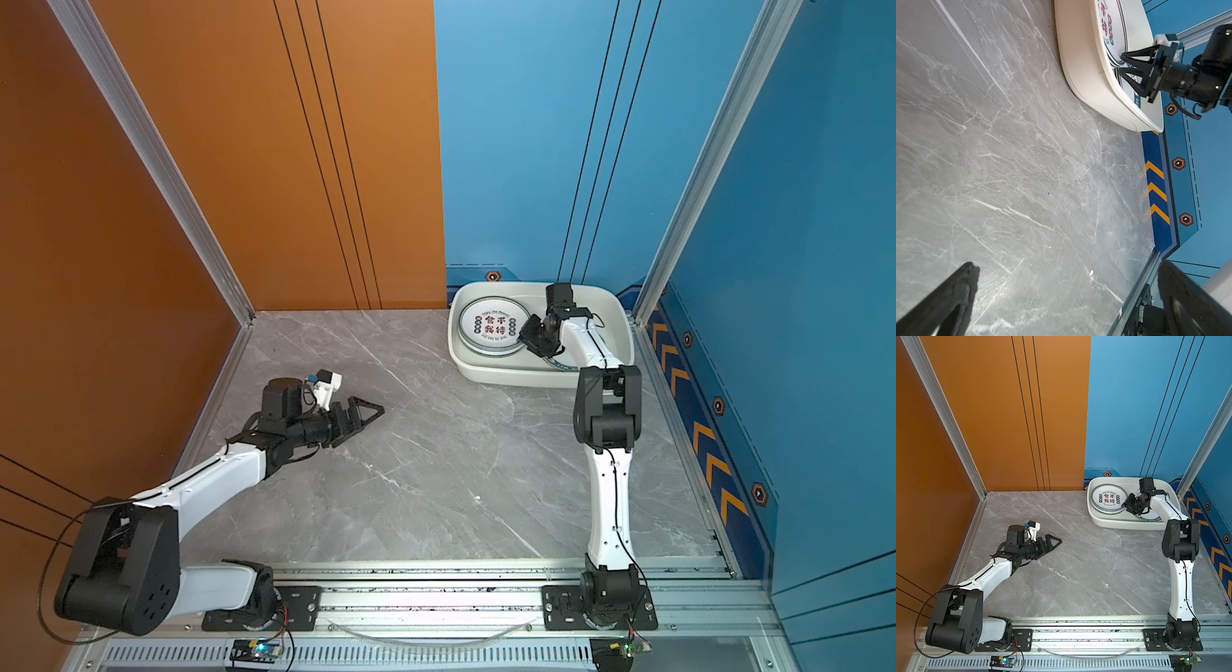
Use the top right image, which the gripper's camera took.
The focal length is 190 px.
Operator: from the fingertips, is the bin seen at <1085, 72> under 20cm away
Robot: no
